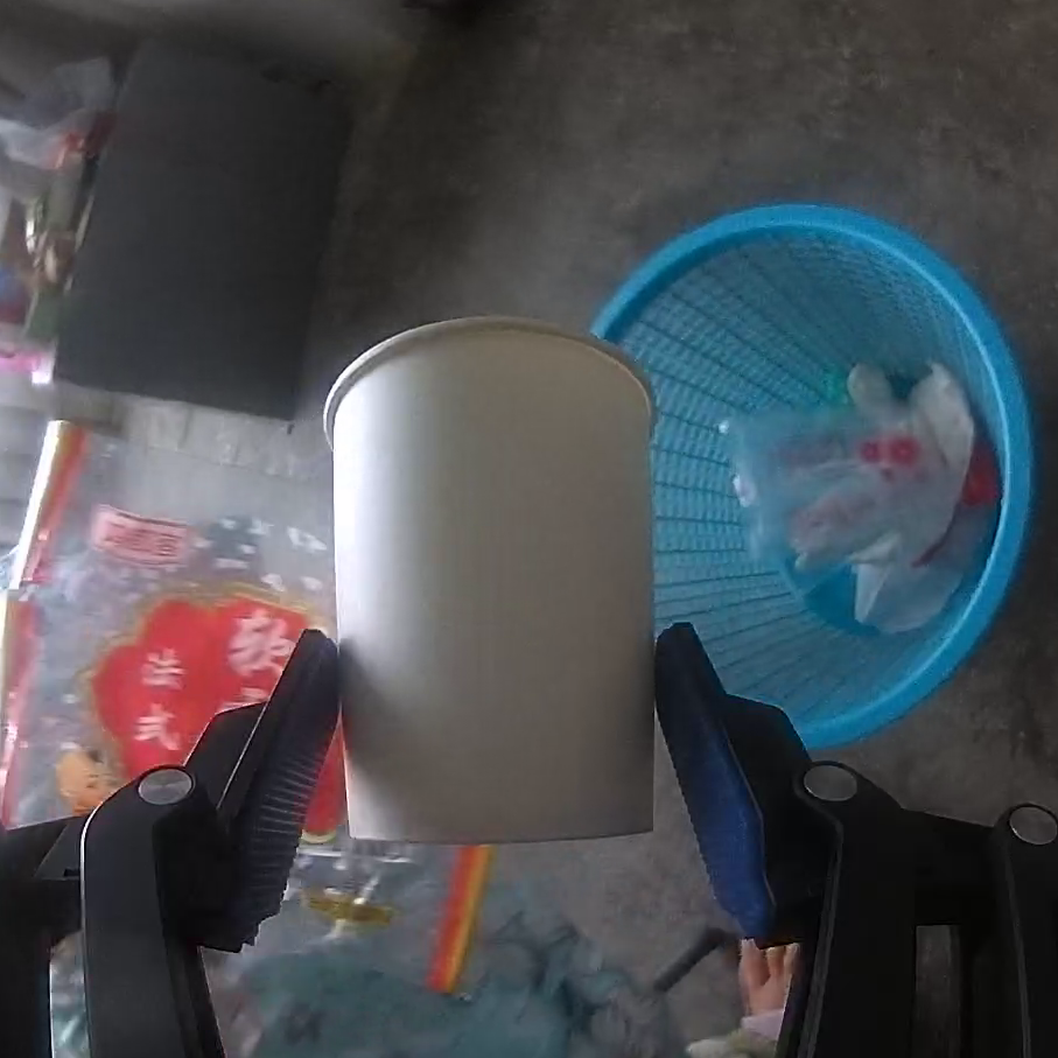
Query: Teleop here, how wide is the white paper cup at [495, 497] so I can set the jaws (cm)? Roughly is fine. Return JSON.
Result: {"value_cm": 5}
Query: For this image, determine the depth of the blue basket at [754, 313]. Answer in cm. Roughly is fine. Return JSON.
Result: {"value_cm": 36}
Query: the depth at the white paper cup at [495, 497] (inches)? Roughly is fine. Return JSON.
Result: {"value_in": 4}
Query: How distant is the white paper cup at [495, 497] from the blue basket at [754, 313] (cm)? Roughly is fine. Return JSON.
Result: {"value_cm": 31}
